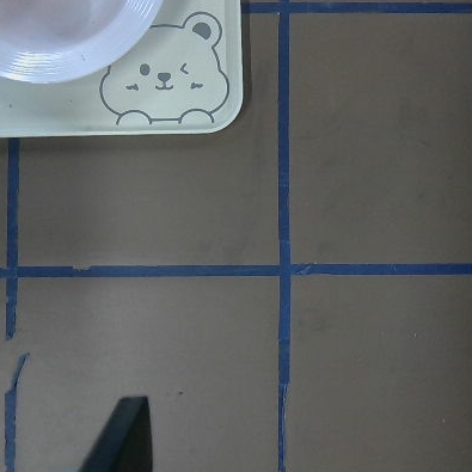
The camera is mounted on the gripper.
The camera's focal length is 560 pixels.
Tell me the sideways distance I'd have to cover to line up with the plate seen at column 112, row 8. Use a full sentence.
Laterally, the plate seen at column 112, row 8 lies away from the gripper tips by 159mm left.
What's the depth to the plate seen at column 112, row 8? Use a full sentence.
The scene depth at the plate seen at column 112, row 8 is 502mm.
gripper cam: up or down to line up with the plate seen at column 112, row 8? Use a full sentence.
Judging by the wrist camera, the tool tip reaches alignment with the plate seen at column 112, row 8 by moving up.
